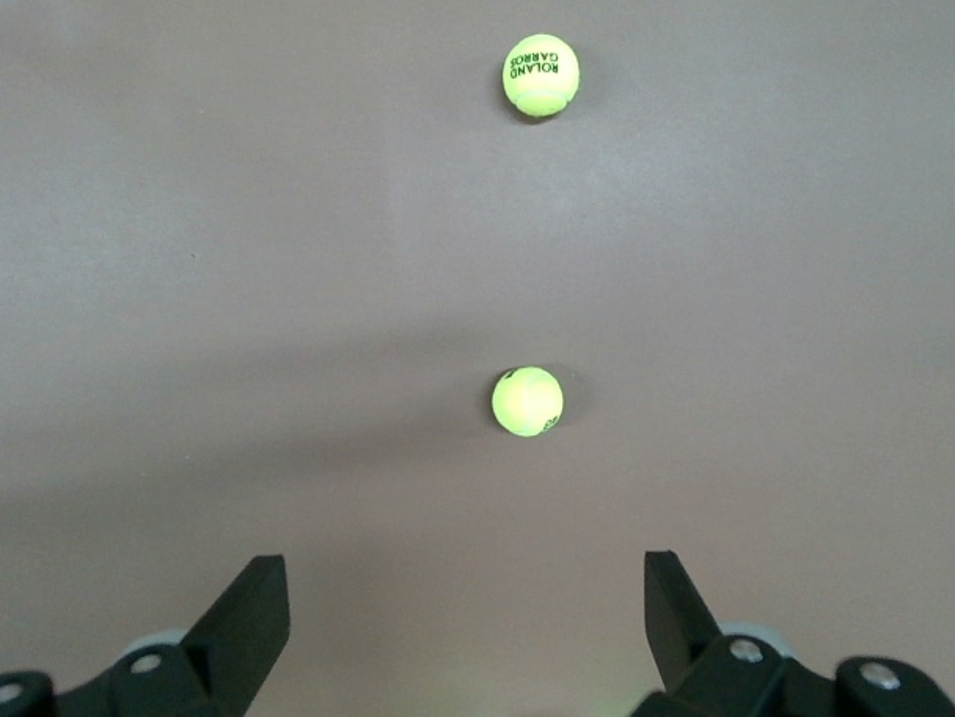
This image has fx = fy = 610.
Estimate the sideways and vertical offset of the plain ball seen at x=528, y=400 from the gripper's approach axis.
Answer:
36 millimetres to the right and 44 millimetres down
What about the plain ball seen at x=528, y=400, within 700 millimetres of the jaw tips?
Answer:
yes
